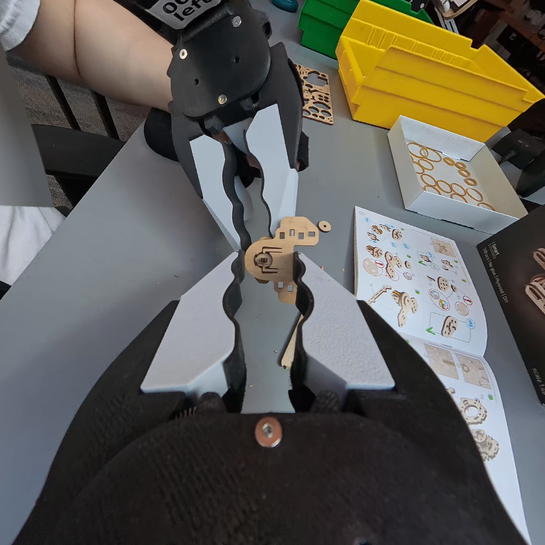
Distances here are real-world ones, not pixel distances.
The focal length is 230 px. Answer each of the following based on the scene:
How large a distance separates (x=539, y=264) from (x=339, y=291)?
0.938 feet

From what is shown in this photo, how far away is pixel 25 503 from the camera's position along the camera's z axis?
119 mm

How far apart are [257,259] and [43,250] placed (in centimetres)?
17.5

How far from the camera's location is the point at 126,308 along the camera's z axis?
0.17m

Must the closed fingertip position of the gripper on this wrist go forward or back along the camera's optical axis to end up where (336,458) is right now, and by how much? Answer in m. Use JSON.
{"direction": "back", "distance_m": 0.107}

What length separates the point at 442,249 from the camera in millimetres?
287

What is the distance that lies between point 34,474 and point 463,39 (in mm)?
822

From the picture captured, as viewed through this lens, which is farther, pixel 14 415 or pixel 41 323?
pixel 41 323

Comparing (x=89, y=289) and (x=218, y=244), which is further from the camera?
(x=218, y=244)

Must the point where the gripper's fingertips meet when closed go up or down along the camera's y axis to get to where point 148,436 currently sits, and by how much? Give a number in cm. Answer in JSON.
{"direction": "down", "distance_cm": 4.9}

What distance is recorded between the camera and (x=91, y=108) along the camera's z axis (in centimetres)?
129.8

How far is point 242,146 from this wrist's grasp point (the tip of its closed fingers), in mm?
93

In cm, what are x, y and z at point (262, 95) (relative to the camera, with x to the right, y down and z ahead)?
(-0.6, -11.2, 14.5)

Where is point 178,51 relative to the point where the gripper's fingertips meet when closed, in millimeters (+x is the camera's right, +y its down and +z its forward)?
(-61, -135, 0)

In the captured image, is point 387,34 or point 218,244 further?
point 387,34

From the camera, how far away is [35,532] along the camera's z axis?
4.1cm

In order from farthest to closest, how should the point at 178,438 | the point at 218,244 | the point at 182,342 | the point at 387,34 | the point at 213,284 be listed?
1. the point at 387,34
2. the point at 218,244
3. the point at 213,284
4. the point at 182,342
5. the point at 178,438

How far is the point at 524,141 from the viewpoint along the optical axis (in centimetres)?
46.5

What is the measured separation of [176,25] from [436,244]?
1.075 ft

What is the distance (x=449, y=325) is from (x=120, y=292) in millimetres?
299

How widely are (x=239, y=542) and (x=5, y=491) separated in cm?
17.2

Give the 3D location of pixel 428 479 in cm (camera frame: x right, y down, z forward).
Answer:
(3.0, 3.9, 4.3)

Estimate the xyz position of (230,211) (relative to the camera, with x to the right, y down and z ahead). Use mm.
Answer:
(-30, -43, 162)

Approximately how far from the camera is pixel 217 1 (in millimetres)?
134

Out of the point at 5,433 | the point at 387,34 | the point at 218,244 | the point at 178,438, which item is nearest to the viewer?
the point at 178,438

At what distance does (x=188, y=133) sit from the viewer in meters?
0.16

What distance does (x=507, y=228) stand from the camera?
0.28 meters
